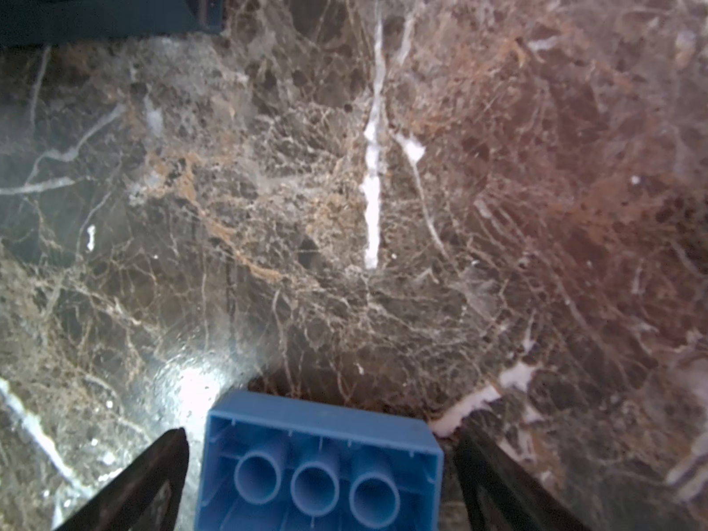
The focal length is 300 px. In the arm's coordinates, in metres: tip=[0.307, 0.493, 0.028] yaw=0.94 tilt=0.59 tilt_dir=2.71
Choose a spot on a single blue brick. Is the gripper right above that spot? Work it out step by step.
Single blue brick: at (319, 463)
Spot straight below the gripper: (317, 444)
Offset right in the picture ≈ 0.003 m
Offset up in the picture ≈ 0.000 m
Picture right, in the arm's axes = (cos(yaw), sin(yaw)) = (cos(0.94), sin(0.94)) = (0.590, 0.808)
Picture up, in the arm's axes = (-sin(yaw), cos(yaw)) = (-0.808, 0.590)
Move = offset right × picture right + offset up × picture up = 0.003 × (0.590, 0.808) + 0.000 × (-0.808, 0.590) = (0.002, 0.002) m
New position = tip + move = (0.307, 0.493) + (0.002, 0.002) = (0.309, 0.495) m
Distance to move = √(0.002² + 0.002²) = 0.003 m
Lined up (within 0.02 m)? 0.003 < 0.02, so yes
